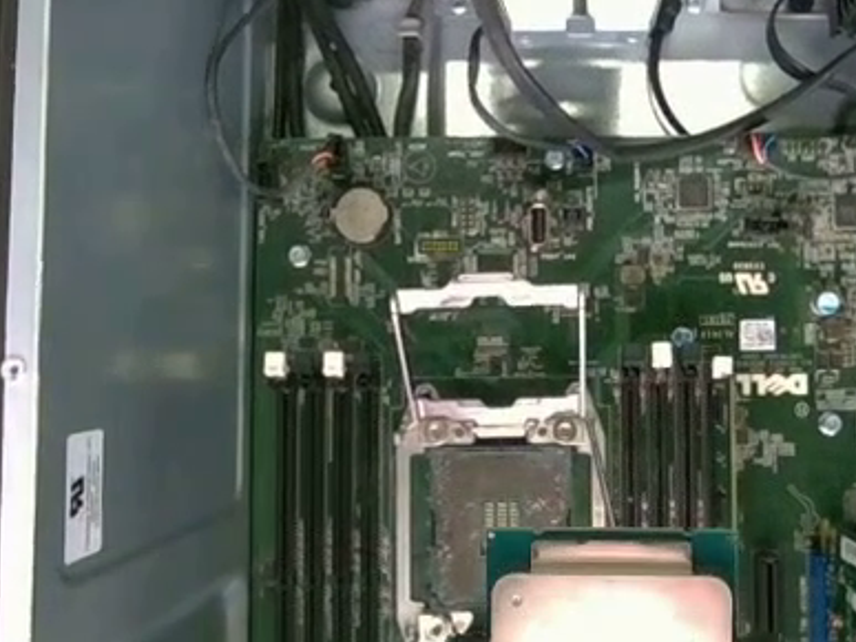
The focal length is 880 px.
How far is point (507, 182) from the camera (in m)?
0.33
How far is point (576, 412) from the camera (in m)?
0.32
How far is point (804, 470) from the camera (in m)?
0.32
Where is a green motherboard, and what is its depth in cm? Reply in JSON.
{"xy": [744, 209], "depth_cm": 32.7}
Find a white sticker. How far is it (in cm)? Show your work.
Pixel: (87, 499)
Edges: (84, 432), (84, 558)
Size in the image = 558 - 432 = 126 px
Real size ≈ 3.0 cm
Distance = focal length · real size / size in the image = 880 · 3.0 / 126 = 21.0 cm
